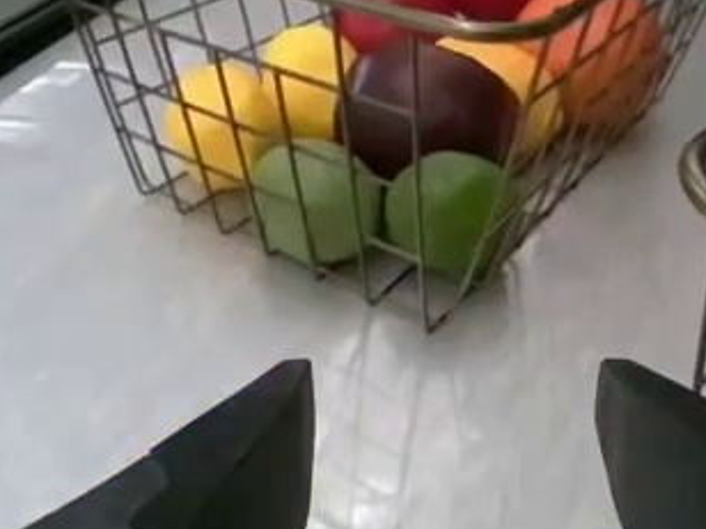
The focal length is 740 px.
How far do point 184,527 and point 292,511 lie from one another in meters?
0.031

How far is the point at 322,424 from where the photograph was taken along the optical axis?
243 millimetres

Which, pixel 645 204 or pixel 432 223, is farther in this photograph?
pixel 645 204

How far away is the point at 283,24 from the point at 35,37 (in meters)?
0.159

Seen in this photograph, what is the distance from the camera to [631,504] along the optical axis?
92 millimetres

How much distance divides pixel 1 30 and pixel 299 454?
46.0 cm

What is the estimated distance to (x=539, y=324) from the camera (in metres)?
0.278

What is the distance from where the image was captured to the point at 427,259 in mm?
276

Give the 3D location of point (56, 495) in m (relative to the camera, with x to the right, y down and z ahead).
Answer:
(-0.088, 0.069, 0.225)

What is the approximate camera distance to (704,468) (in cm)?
7.4

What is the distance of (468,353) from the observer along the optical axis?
267 millimetres

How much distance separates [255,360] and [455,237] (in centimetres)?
8.4

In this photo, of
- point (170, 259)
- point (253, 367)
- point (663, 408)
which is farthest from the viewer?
point (170, 259)

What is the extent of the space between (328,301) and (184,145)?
0.094 meters

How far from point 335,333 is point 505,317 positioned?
6.5 centimetres

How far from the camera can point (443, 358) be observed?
0.265m

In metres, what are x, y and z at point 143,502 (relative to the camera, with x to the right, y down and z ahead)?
(-0.018, 0.021, 0.065)

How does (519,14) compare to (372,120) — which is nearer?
(372,120)

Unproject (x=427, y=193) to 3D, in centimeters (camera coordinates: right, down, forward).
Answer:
(2.7, -2.5, 26.6)

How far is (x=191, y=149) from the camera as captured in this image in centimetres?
31.5

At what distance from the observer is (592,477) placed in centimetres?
22.5

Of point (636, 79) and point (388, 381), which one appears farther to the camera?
point (636, 79)

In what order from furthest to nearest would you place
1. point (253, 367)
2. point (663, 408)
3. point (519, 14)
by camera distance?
point (519, 14) > point (253, 367) > point (663, 408)
